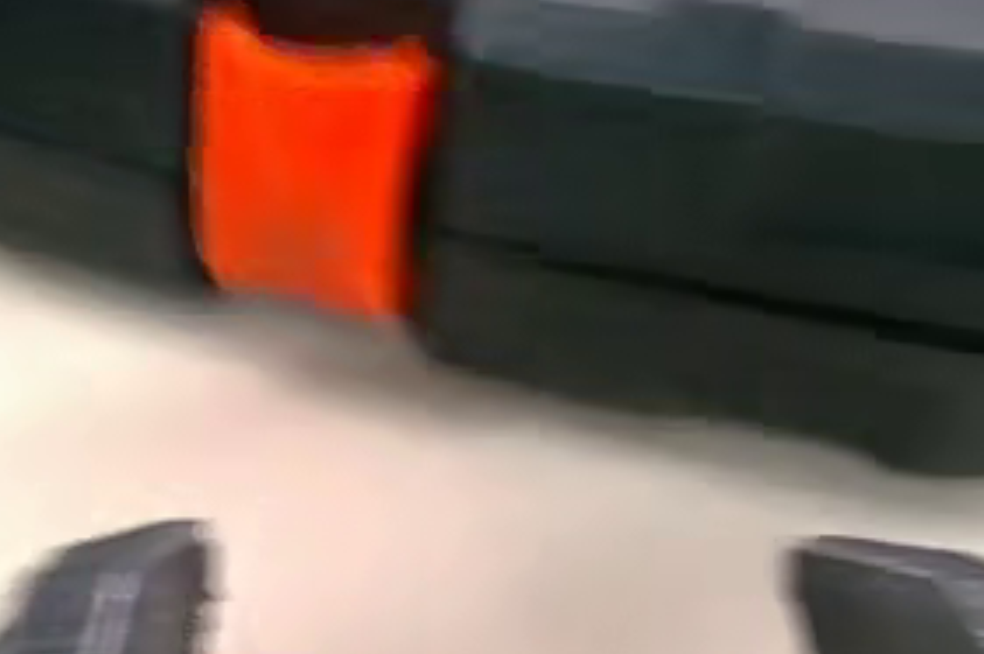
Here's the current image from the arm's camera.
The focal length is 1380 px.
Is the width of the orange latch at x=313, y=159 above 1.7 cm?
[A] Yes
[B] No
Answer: A
